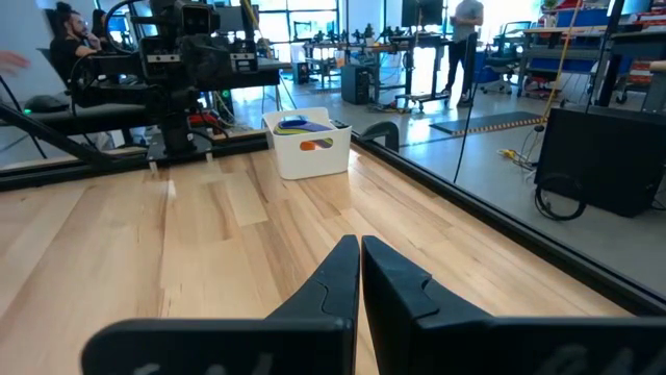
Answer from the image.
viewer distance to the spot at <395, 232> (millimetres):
420
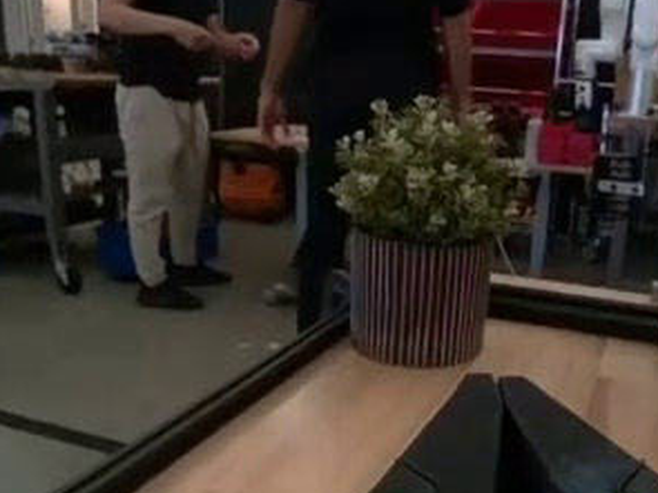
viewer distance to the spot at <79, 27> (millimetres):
5139
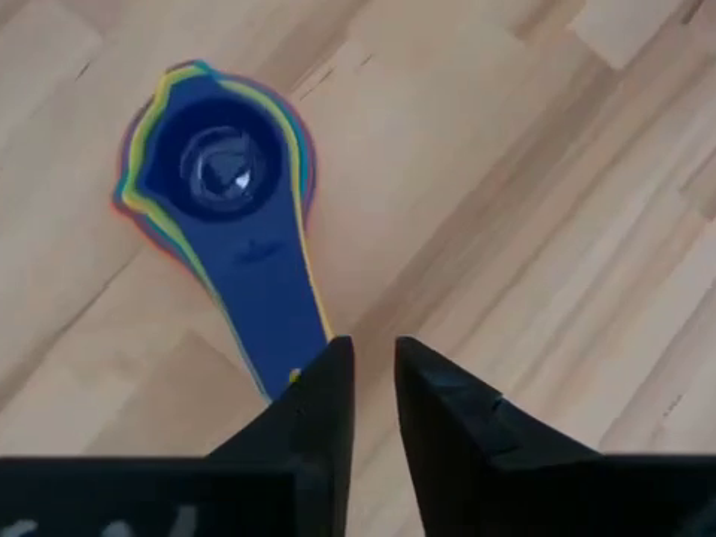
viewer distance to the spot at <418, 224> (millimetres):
266
